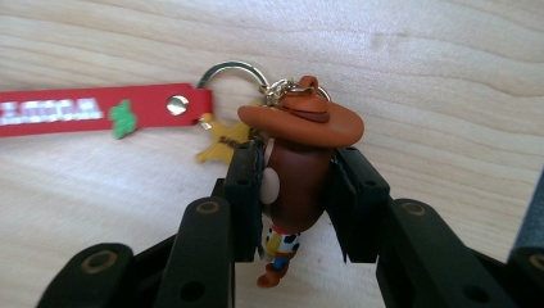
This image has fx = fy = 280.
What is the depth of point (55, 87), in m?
0.104
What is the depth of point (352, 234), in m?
0.077
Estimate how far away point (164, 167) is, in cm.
11.0
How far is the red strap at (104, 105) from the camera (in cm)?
10.2
